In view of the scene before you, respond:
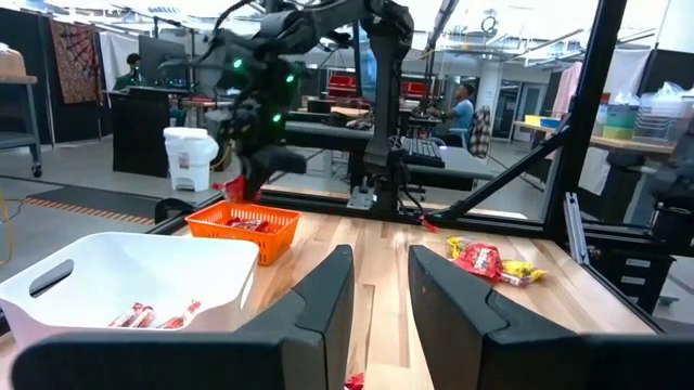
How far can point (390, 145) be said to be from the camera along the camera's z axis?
72.1cm

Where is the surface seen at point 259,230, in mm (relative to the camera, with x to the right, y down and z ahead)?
(-144, 51, 559)

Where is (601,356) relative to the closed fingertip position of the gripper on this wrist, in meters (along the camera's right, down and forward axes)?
(0.015, -0.003, -0.074)

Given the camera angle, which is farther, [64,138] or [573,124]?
[64,138]

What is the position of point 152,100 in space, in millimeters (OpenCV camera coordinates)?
(-2166, -1075, 3820)

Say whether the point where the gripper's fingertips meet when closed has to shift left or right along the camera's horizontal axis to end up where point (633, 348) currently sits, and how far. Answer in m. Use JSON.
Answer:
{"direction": "right", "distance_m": 0.018}

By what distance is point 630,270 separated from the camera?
2.374 ft

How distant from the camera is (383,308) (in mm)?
449

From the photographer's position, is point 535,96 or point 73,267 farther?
point 535,96

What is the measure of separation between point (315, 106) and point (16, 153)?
481.5cm

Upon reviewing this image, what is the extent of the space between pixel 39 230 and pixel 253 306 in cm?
303.2

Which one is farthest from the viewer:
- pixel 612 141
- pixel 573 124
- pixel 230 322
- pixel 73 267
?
pixel 612 141

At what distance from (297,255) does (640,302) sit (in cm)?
73.0

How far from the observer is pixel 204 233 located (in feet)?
1.75

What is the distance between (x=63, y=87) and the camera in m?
4.76

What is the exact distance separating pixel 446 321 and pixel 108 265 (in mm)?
442

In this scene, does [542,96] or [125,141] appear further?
[542,96]

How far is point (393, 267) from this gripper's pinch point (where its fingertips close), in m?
0.47

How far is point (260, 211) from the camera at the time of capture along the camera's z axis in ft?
2.03

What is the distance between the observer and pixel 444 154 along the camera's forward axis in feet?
4.33

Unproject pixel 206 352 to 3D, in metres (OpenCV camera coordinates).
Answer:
(-0.015, 0.016, 0.035)

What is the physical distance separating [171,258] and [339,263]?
385 millimetres

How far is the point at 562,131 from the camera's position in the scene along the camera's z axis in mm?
681

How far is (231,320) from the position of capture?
31.1 centimetres

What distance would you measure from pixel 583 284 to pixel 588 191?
3853 mm

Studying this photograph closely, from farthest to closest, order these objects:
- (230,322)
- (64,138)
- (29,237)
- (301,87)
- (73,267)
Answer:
(64,138) → (29,237) → (301,87) → (73,267) → (230,322)

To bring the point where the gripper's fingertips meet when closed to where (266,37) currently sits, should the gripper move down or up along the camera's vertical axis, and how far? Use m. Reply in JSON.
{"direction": "up", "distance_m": 0.240}
